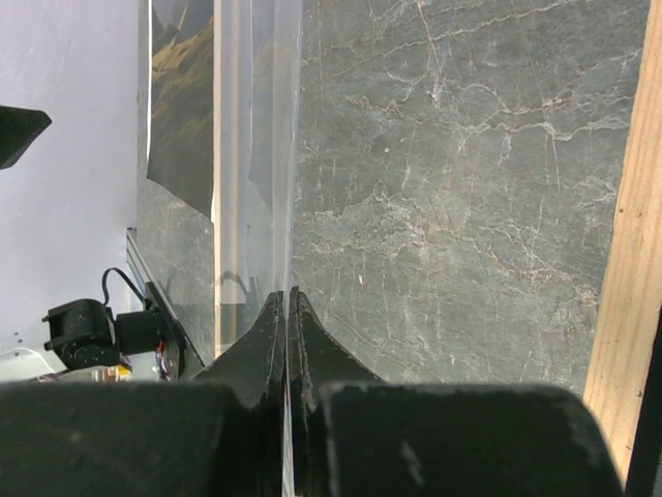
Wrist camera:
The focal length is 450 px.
Query: Quick sanity check: point (431, 185) more than 500 mm out from the camera?
a) Yes
b) No
Result: b
Query: I need to know: is point (64, 440) nearer the camera than point (199, 132) is?
a) No
b) Yes
Result: b
Query: Point (187, 87) farther than point (369, 103) by?
a) 245 mm
b) 458 mm
Result: a
Query: What distance separates point (302, 83) from the camera?
a) 185 mm
b) 300 mm
c) 114 mm
Result: b
Query: Tell me the distance from the viewpoint to point (146, 260).
a) 171 mm
b) 82 mm
c) 357 mm
d) 746 mm
Result: d
